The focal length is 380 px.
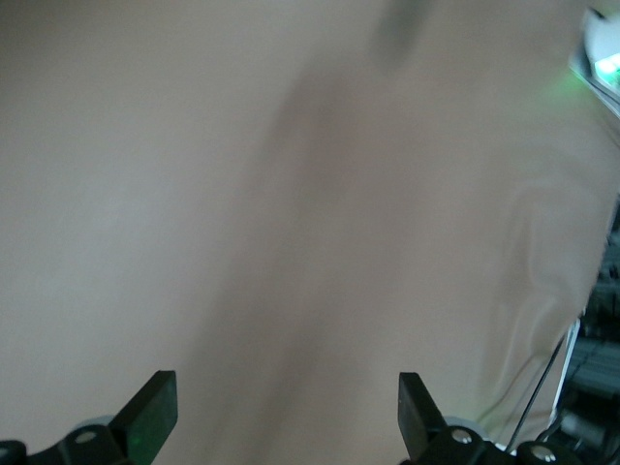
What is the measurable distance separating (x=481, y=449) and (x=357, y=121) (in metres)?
0.589

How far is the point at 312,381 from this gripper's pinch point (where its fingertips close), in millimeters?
436

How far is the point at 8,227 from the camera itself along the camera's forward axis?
44.4cm

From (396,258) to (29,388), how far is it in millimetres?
538

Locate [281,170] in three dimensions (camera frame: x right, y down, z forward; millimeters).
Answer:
(-48, -102, 575)

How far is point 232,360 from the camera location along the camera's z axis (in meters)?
0.529

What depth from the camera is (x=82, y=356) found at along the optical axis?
46.3cm

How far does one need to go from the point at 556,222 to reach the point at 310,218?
0.563 meters

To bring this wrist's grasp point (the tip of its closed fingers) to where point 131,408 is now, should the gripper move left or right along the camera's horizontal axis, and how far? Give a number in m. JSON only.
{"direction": "left", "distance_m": 0.048}

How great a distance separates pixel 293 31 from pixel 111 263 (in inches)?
17.49

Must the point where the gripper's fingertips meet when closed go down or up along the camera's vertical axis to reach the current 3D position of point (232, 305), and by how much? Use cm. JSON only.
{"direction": "down", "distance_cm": 3.6}

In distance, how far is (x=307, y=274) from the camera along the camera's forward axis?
57.9 centimetres

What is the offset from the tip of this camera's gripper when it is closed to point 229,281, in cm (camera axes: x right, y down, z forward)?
(-10.9, 0.1, 37.1)

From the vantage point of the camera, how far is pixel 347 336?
59.7cm

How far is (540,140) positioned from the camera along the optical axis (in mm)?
793

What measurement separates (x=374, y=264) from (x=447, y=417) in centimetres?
29.7

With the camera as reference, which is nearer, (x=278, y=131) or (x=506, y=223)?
(x=278, y=131)

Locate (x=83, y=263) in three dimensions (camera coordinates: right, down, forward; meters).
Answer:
(-0.289, 0.033, 0.470)

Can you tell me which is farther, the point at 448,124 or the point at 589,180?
the point at 589,180

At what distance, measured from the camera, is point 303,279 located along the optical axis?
0.576 meters

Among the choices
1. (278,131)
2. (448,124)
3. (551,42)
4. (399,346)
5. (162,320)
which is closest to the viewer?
(162,320)

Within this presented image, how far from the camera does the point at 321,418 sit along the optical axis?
1.874 feet

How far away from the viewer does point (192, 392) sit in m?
0.507

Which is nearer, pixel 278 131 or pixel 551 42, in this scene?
pixel 278 131

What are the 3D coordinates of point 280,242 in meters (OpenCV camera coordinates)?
(-0.049, 0.009, 0.567)

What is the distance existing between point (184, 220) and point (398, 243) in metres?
0.349

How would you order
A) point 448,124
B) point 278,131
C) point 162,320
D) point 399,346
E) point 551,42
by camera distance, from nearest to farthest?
point 162,320, point 278,131, point 399,346, point 448,124, point 551,42
